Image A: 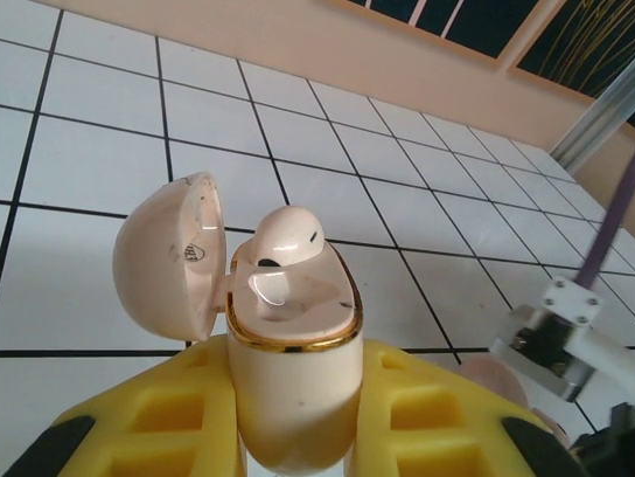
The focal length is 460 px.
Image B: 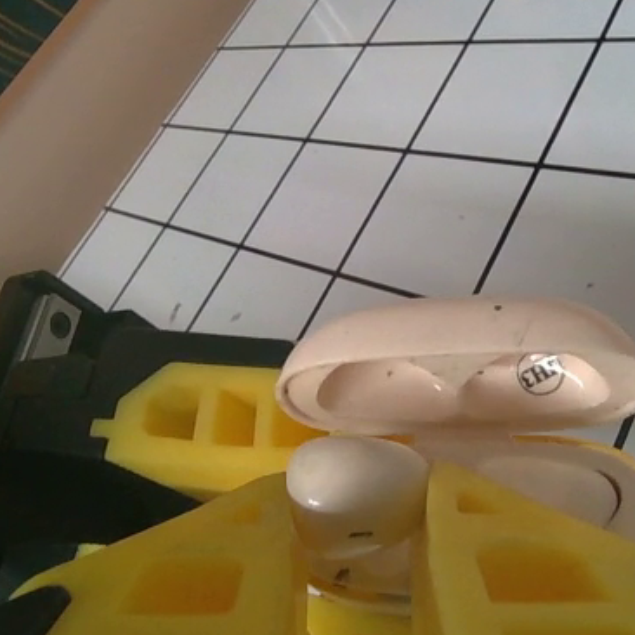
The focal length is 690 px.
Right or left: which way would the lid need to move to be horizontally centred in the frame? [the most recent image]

left

